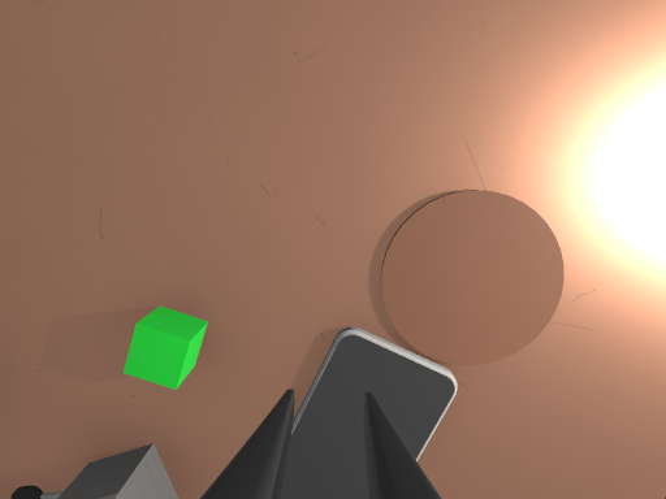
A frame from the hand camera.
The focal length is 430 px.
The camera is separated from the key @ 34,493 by 26.1 cm.
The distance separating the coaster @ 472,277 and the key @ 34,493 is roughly 28.7 cm.
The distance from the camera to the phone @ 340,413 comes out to 23.9 cm.
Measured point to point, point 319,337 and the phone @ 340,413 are 4.4 cm apart.
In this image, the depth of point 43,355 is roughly 24.8 cm.
